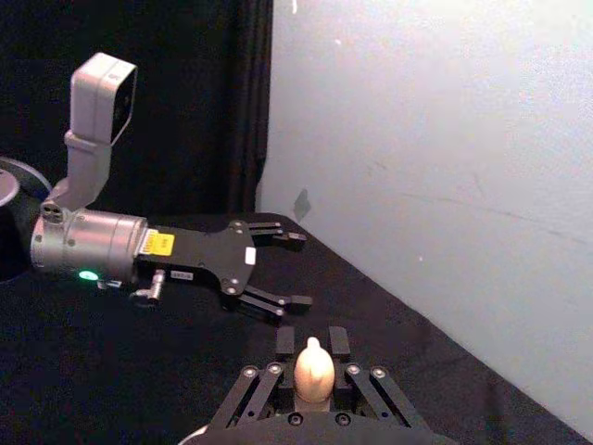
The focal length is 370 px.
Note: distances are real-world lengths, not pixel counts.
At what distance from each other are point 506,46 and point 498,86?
1.64 inches

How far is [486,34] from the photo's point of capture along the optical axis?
0.417 meters

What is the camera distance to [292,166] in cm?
83.1

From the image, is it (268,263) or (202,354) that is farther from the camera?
(268,263)

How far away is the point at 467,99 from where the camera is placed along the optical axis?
17.46 inches

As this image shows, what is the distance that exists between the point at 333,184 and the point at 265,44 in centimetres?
41.6

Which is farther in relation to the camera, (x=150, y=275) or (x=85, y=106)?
(x=150, y=275)

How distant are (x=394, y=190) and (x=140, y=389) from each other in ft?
1.394

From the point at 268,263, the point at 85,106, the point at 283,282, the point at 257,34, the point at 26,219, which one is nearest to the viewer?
the point at 85,106

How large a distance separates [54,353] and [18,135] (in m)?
0.578

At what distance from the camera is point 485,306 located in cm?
44.1

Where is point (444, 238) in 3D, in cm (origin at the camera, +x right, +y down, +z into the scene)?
(20.1, 2.1, 48.6)

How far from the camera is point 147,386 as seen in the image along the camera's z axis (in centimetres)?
33.9

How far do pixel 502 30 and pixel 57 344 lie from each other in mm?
584

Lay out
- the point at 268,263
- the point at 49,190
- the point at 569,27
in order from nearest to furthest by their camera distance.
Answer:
the point at 49,190 < the point at 569,27 < the point at 268,263

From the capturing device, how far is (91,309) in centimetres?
43.4

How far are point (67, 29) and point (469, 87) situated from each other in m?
0.746

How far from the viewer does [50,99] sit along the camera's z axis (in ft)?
2.414

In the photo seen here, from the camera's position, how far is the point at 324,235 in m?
0.736

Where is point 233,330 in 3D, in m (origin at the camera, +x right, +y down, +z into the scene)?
(-0.072, 0.129, 0.437)

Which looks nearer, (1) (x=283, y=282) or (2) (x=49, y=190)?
(2) (x=49, y=190)

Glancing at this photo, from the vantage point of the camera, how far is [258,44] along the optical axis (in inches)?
34.01

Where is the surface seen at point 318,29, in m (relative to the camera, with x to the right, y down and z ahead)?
(0.047, -0.378, 0.708)
